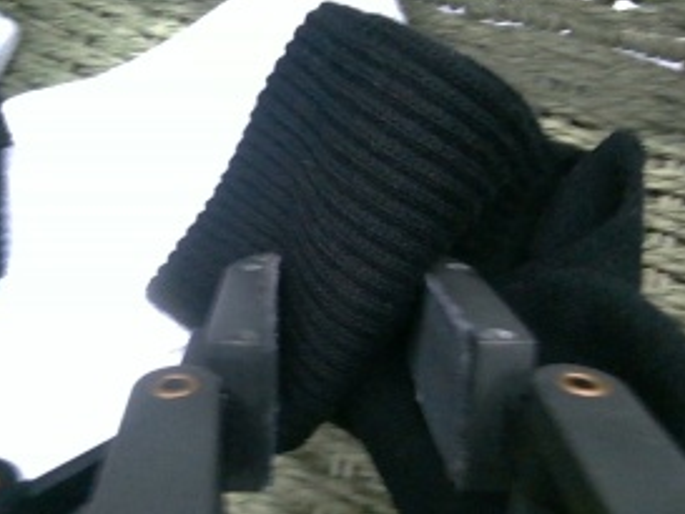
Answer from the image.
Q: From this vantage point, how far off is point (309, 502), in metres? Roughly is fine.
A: 0.12 m
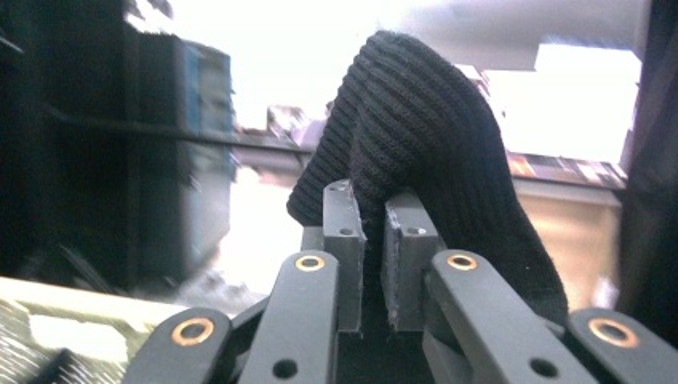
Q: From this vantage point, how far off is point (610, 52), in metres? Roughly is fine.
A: 1.23 m
